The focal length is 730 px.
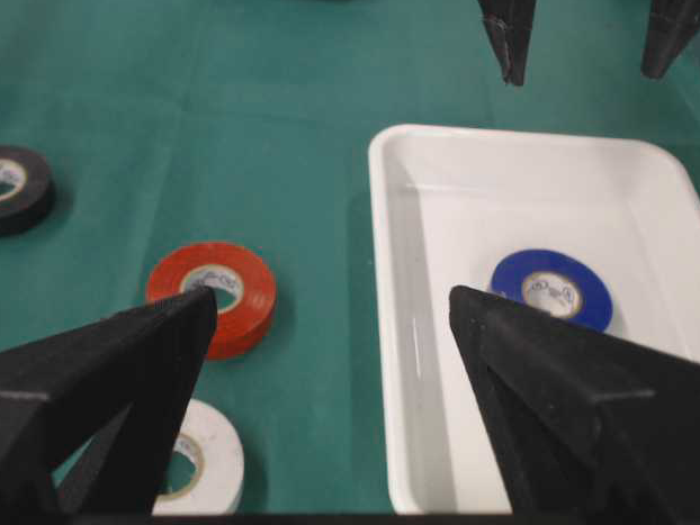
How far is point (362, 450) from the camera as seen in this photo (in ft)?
1.26

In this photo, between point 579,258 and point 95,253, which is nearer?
point 95,253

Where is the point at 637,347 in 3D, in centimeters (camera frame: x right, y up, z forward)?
(4.1, -1.2, 10.5)

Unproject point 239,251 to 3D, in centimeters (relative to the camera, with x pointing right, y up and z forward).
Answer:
(-6.6, 0.7, 43.8)

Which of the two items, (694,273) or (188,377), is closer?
(188,377)

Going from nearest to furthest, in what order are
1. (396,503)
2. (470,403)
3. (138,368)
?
1. (138,368)
2. (396,503)
3. (470,403)

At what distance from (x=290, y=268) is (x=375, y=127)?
15.4cm

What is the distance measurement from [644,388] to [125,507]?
0.08m

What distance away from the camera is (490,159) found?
507 mm

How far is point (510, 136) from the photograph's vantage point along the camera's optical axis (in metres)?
0.50

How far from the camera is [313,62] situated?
1.960 feet

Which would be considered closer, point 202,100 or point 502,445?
point 502,445

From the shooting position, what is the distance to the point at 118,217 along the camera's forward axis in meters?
0.47

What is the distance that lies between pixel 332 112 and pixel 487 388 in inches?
17.64

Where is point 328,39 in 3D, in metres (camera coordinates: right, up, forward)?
(-0.019, 0.189, 0.621)

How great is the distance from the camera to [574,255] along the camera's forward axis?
49.5 centimetres

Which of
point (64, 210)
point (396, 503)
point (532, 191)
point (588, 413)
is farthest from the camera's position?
point (532, 191)

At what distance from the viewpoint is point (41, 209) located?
452mm

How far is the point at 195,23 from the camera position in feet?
2.01

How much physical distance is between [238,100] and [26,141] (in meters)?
0.15

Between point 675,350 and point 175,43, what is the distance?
1.434ft

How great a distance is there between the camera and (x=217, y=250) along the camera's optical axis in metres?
0.44

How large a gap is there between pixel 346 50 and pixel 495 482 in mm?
383
